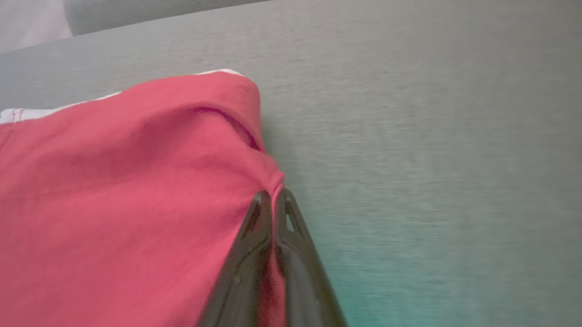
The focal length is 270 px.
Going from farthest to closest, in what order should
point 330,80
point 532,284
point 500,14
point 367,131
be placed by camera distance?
point 500,14, point 330,80, point 367,131, point 532,284

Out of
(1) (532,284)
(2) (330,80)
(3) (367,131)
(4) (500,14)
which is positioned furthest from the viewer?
(4) (500,14)

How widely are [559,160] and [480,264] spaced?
0.076 m

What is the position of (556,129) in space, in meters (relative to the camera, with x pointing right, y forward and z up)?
(0.147, 0.154, 0.019)

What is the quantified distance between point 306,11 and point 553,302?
9.68 inches

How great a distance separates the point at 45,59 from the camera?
0.840 ft

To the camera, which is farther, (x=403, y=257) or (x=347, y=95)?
(x=347, y=95)

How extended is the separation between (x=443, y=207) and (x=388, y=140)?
0.045 m

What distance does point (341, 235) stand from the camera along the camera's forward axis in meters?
0.134

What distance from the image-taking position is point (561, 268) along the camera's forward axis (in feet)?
0.393

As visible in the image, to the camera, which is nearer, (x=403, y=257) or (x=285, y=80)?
(x=403, y=257)

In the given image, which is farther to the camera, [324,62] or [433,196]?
[324,62]

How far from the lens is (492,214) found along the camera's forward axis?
13.3cm

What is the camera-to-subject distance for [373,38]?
207 mm

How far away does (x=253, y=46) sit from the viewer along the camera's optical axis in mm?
218

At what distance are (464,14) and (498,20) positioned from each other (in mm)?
24

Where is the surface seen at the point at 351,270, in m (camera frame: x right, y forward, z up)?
(0.028, 0.126, -0.050)

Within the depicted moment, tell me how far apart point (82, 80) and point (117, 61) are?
35mm

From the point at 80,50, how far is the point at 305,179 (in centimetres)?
27.3

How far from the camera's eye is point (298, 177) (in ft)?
0.496

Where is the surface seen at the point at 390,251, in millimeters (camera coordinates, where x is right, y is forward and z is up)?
(47, 129, -42)

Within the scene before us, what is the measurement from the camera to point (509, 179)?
142 mm

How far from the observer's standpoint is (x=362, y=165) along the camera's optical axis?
0.152 m
